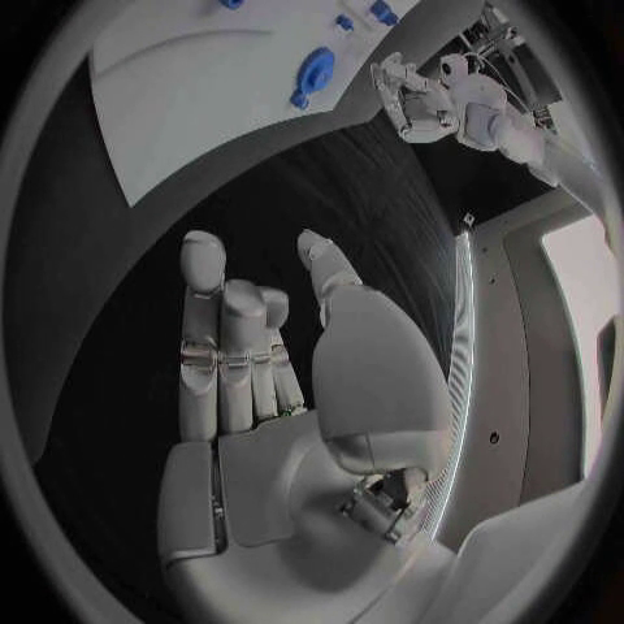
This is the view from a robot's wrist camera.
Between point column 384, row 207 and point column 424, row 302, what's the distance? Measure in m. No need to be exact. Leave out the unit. 0.67
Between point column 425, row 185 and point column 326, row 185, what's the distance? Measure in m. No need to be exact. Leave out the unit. 1.75
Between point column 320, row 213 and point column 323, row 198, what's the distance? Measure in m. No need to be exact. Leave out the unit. 0.09
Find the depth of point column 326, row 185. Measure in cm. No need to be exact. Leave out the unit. 89
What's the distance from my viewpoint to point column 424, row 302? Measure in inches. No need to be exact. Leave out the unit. 48
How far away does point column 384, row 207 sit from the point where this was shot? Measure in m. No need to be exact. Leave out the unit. 1.13
